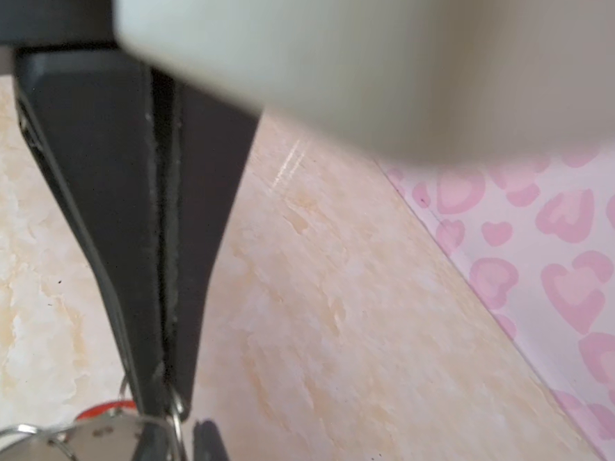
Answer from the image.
**Give me the depth of point (x=540, y=337). (Unit: cm)**
64.4

**What's the range from the camera to point (x=136, y=178)? (Unit: cm)**
7.9

**Distance from point (x=485, y=275) to point (x=245, y=381)? (Unit: cm)**
40.8

**what's the gap in depth from point (x=245, y=381) to point (x=485, y=275)
(Unit: cm)**
30.2

**What's the depth of point (x=1, y=419) in this frame? (Unit: cm)**
26.9

